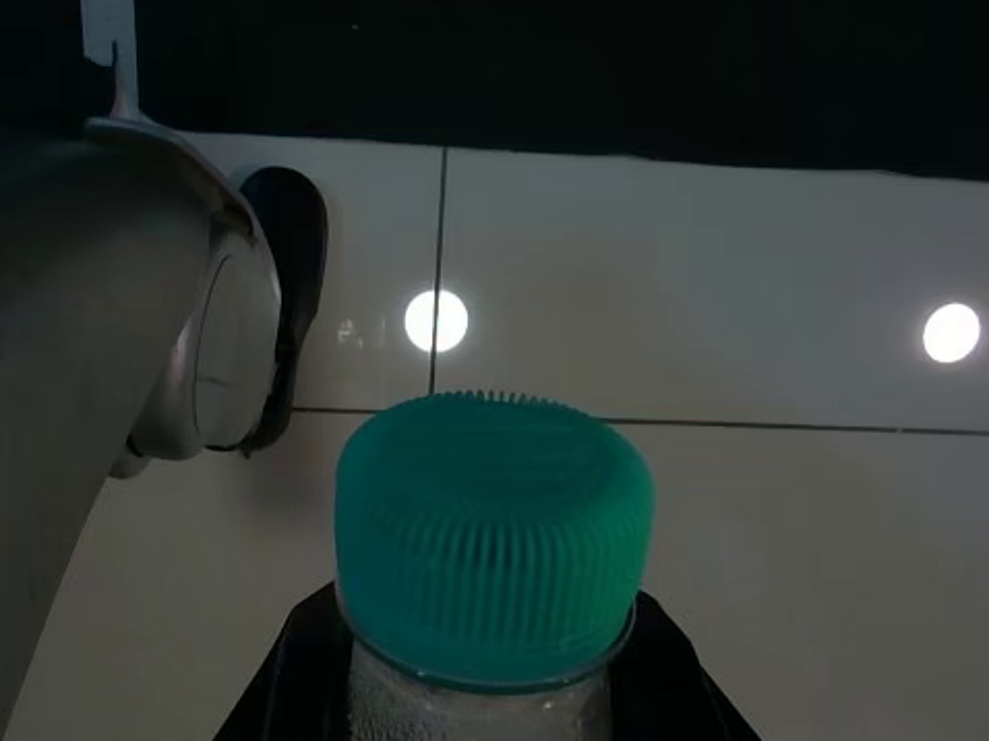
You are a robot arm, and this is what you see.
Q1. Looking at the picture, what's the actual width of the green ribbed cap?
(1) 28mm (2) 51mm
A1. 1

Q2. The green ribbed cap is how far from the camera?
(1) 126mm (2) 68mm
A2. 2

